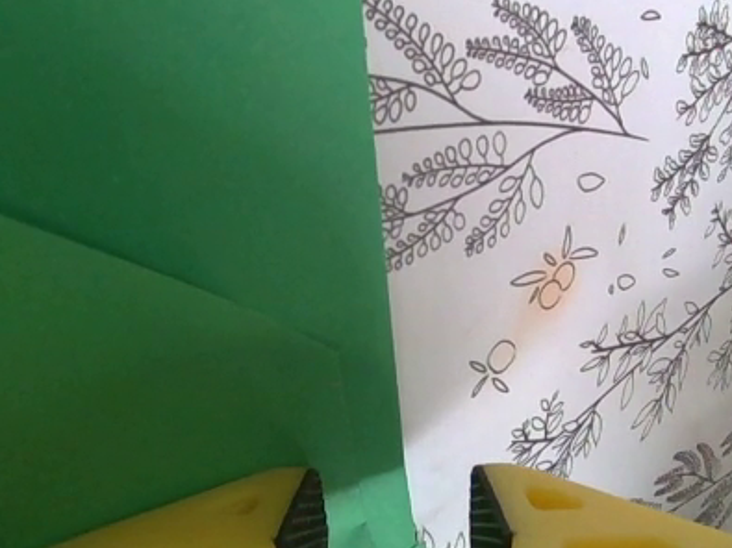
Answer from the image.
From where the picture was taken, pixel (655, 223) is about 5.0 inches away.
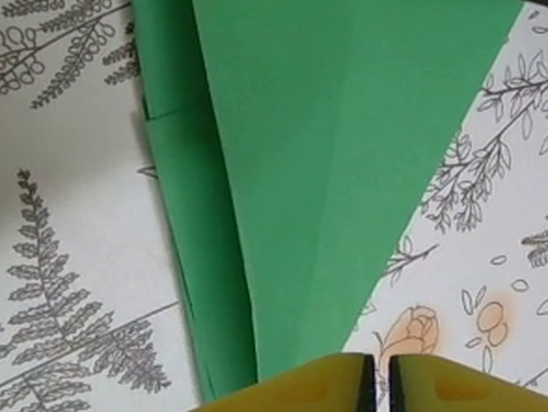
From where the picture was taken, pixel (235, 189) is about 5.6 inches away.
